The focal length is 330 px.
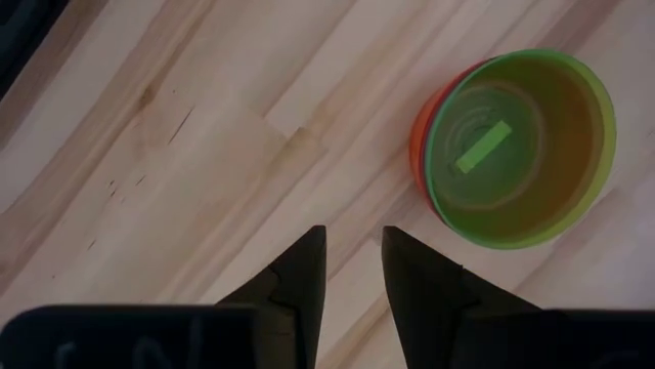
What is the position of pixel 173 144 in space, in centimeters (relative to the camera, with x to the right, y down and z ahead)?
(-10.7, -3.0, 22.7)

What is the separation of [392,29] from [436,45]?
0.034 metres

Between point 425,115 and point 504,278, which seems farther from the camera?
point 504,278

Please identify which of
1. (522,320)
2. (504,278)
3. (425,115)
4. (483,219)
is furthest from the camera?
(504,278)

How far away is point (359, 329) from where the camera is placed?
0.280m

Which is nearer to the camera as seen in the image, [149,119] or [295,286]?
[295,286]

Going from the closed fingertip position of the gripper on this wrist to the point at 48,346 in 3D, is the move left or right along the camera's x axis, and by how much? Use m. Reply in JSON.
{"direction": "left", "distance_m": 0.040}

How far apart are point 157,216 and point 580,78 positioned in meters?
0.290

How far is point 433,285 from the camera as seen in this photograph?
68 mm

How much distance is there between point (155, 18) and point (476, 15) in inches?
8.52

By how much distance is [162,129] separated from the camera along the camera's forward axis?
22.4cm

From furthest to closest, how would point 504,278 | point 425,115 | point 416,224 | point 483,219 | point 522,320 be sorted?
point 504,278 > point 416,224 > point 483,219 > point 425,115 > point 522,320

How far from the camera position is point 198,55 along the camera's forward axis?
216 millimetres

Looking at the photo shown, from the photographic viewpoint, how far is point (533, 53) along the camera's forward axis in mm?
187

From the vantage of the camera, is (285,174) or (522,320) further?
(285,174)

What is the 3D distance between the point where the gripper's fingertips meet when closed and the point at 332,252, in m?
0.155

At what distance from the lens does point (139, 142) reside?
0.735 feet

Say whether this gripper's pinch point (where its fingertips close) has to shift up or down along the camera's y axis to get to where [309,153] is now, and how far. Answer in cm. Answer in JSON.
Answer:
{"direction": "up", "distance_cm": 4.4}

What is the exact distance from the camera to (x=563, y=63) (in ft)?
0.628

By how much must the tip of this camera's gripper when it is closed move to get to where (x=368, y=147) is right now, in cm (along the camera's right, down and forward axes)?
(1.9, -4.9, 13.5)

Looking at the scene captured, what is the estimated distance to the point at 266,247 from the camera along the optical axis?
0.829 feet

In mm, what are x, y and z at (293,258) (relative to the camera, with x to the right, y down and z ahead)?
(-9, 17, 80)

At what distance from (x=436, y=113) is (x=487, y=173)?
3.45 inches

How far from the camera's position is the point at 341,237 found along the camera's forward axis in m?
0.259

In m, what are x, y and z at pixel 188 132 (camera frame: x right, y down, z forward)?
(-0.097, -0.038, 0.226)

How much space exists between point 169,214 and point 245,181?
0.059 meters

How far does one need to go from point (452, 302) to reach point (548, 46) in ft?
0.861
